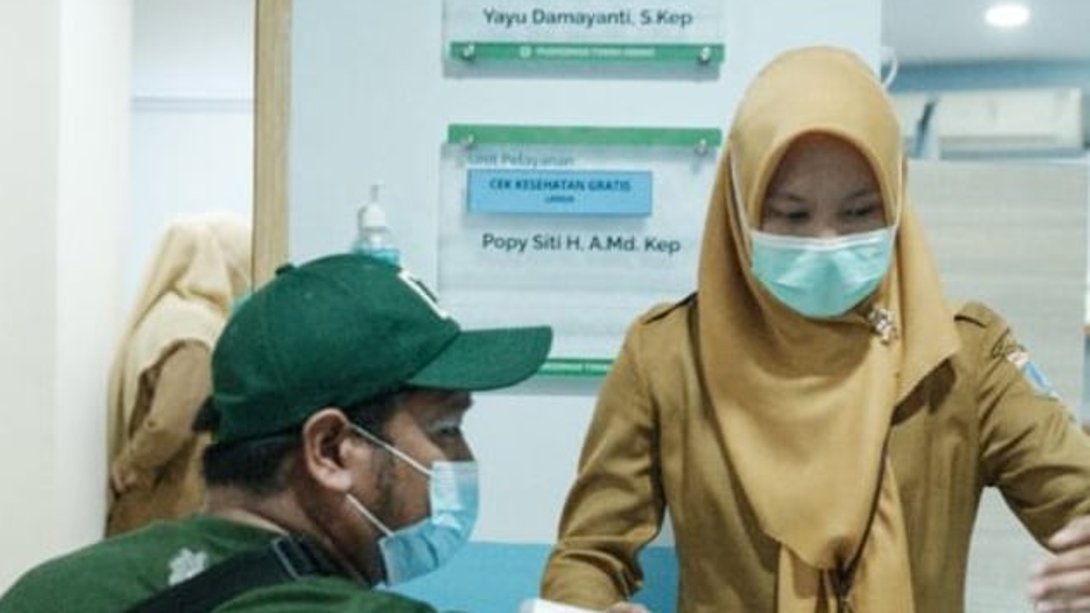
[request] Guess the length of the green baseball cap. [meters]
[reply] approximately 0.3 m
[request] Determine the distance from the woman wearing hijab seen at (843, 420) to the green baseball cap seen at (349, 347). [meters]
[reply] approximately 0.6 m
[request] Tell me the distance between the camera and the woman wearing hijab seen at (843, 420). [meters]
[reply] approximately 2.3 m
